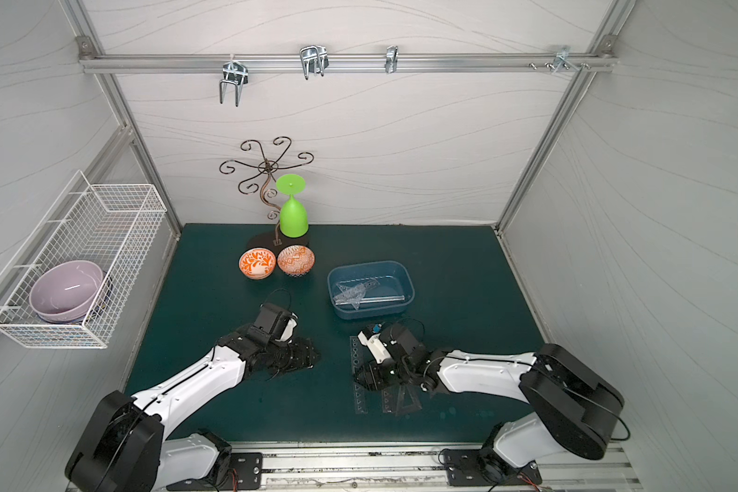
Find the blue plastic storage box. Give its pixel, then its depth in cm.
(361, 290), 105.2 cm
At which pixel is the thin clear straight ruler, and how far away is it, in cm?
(354, 300), 102.4 cm
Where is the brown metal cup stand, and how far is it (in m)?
(274, 239), 1.155 m
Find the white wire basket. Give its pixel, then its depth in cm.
(100, 238), 77.0 cm
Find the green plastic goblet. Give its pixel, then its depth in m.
(293, 220), 0.940 m
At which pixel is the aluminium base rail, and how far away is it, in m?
(391, 470), 0.768 m
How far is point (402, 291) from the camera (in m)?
1.051
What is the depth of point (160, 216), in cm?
79.8
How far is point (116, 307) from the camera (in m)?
0.629
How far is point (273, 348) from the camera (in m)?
0.711
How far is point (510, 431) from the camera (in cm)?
61.5
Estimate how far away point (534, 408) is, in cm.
47.3
